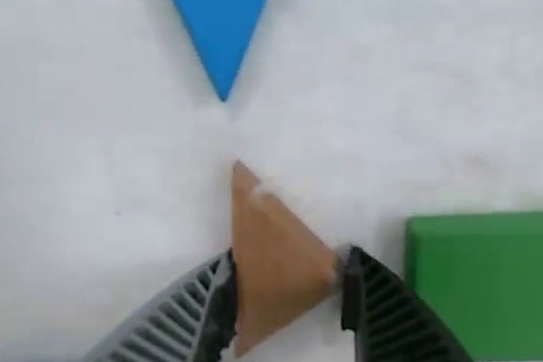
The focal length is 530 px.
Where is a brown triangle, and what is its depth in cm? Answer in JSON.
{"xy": [285, 265], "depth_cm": 11.3}
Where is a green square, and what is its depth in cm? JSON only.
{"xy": [495, 273], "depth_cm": 11.3}
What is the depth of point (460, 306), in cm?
11.6
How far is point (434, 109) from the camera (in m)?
0.107
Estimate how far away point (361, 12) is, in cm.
9.9
